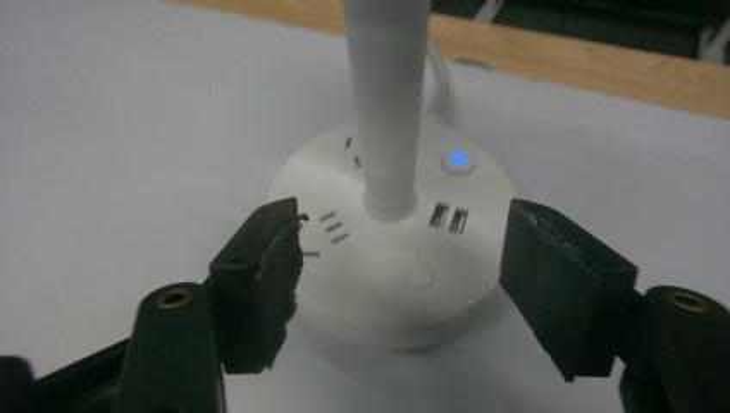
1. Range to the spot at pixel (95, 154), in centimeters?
Looking through the camera, the spot at pixel (95, 154) is about 23.6 cm away.
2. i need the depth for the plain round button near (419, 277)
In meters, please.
The plain round button near (419, 277) appears at a camera distance of 0.146 m.
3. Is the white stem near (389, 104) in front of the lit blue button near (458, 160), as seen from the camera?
Yes
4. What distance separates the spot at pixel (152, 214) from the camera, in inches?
Seen from the camera, the spot at pixel (152, 214) lies at a depth of 8.1 in.
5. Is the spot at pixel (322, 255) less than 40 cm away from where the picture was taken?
Yes
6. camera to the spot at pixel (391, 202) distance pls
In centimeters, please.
The distance between the lens and the spot at pixel (391, 202) is 15.4 cm.
